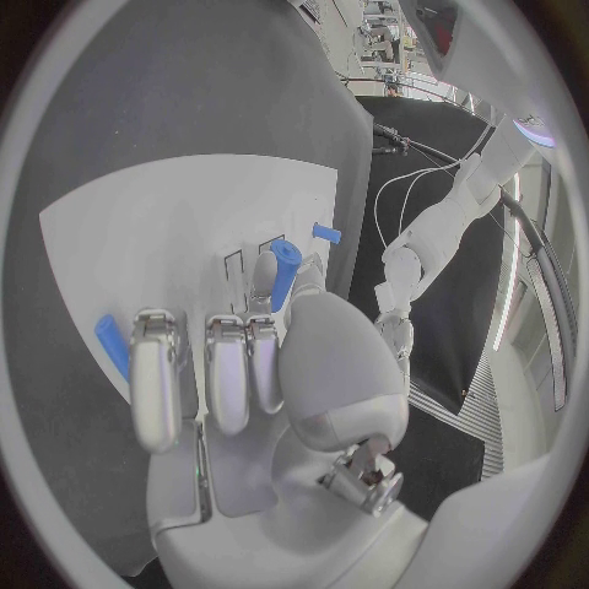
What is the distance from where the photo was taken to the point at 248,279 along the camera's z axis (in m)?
0.157

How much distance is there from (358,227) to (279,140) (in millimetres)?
515

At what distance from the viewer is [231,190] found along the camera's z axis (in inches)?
4.94

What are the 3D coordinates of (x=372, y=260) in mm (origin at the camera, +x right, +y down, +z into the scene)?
(445, -144, 820)

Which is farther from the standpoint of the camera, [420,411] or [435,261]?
[420,411]

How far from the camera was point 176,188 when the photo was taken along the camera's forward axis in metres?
0.088

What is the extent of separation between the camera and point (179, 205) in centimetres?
9.4

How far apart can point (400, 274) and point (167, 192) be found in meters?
0.352

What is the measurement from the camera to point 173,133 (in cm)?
7.4

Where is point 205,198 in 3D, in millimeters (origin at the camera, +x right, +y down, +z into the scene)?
(-64, -58, 108)

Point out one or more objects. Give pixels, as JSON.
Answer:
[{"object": "blue peg", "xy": [284, 274]}]

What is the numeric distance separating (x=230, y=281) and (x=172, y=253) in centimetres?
5.5

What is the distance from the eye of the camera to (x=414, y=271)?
26.1 centimetres

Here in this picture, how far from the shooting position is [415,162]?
581 mm

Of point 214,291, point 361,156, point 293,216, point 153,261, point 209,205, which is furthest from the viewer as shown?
point 361,156

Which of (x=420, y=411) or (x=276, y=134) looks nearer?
(x=276, y=134)

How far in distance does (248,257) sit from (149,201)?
0.092m

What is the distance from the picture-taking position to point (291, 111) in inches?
5.95
